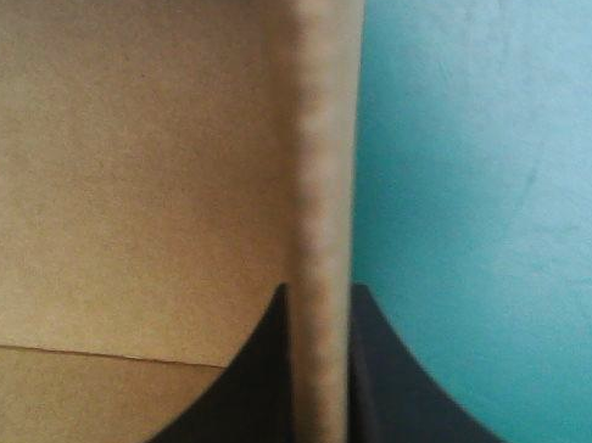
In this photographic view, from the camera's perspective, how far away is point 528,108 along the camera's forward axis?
223 millimetres

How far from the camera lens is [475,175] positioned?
231mm

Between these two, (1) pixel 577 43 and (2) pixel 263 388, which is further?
(1) pixel 577 43

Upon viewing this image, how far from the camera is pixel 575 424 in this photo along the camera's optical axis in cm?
24.3

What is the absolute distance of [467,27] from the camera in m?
0.222

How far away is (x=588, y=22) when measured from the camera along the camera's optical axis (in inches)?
8.39

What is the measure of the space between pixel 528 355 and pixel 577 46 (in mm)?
120

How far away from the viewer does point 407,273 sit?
24.4cm

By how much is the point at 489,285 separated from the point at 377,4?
119 mm

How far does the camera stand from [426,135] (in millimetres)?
233

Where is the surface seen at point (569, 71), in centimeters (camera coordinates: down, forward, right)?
(-5.6, 21.7, 10.1)

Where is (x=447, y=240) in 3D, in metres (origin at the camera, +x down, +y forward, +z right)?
(0.007, 0.239, 0.060)

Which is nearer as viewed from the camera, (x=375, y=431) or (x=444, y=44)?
(x=375, y=431)

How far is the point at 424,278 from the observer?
0.244 m

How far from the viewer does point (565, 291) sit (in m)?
0.233

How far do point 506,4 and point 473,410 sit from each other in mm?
161

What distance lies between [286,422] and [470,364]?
7.37 inches

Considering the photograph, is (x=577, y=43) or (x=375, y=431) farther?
(x=577, y=43)

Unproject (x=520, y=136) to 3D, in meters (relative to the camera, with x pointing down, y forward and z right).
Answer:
(-0.032, 0.225, 0.086)

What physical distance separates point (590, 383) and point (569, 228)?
2.44 inches

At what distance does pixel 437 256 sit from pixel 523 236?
3.3 centimetres
